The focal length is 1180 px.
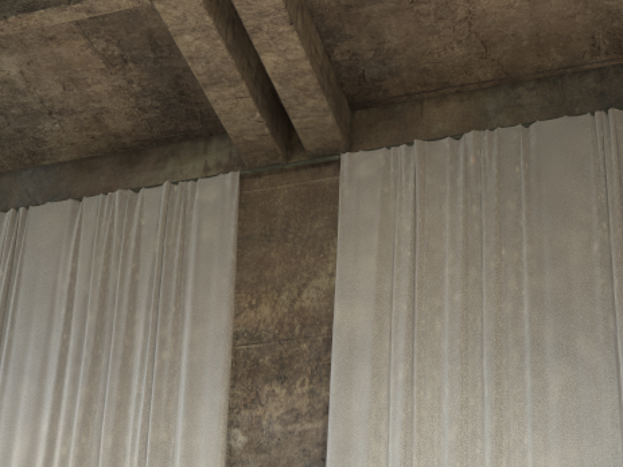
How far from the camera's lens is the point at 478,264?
11.0 metres

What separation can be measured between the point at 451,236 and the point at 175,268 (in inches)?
111

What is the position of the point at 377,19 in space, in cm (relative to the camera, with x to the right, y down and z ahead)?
(62, -197, 1164)

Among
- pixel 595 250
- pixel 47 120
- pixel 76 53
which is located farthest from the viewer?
pixel 47 120

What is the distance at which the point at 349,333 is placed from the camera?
11.0m

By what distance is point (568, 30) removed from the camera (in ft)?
38.2

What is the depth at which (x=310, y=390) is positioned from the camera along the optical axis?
11.0 m

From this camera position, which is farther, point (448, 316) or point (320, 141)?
point (320, 141)

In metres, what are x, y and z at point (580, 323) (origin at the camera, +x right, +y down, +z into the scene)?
(2.35, 0.78, 10.32)

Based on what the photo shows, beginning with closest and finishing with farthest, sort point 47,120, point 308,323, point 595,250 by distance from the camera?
point 595,250
point 308,323
point 47,120

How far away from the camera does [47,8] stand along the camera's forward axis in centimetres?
1096

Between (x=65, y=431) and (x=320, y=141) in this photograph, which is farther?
(x=320, y=141)

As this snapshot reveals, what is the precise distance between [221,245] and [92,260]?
4.78ft

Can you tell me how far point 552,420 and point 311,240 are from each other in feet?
10.7

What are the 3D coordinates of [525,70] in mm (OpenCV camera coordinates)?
(2110, -1571, 12109)

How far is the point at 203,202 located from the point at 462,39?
3.03 metres

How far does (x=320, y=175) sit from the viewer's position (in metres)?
12.4

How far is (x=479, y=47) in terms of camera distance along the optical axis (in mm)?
11879

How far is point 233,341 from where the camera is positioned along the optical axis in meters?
11.5

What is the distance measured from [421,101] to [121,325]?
3809 mm

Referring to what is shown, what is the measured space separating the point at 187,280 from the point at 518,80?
3857 mm

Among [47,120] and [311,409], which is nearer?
[311,409]

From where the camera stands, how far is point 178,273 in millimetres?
11989
